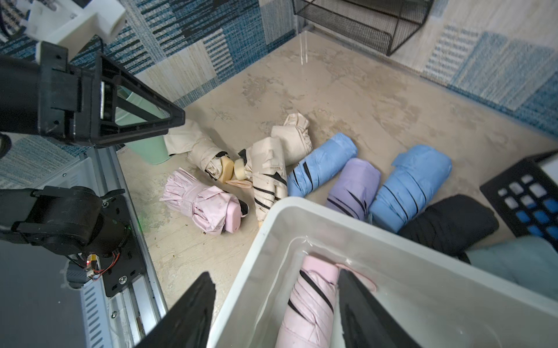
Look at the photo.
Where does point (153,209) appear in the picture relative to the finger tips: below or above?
above
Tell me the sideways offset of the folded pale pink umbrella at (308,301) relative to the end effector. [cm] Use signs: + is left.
-4.3
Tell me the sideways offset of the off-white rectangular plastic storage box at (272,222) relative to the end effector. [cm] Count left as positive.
+0.5
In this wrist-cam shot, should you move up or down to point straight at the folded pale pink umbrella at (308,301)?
down
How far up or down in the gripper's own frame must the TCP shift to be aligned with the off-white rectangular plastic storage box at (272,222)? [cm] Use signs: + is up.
-5.6
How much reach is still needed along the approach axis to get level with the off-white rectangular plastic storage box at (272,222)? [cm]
10.8
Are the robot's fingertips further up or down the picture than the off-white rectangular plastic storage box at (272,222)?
down
